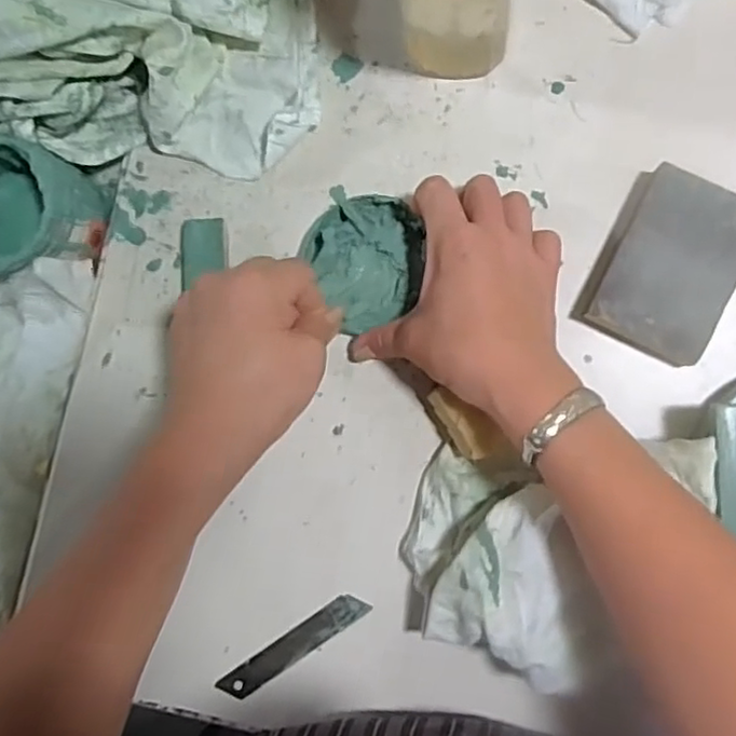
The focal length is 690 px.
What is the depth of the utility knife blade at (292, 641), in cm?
41.0
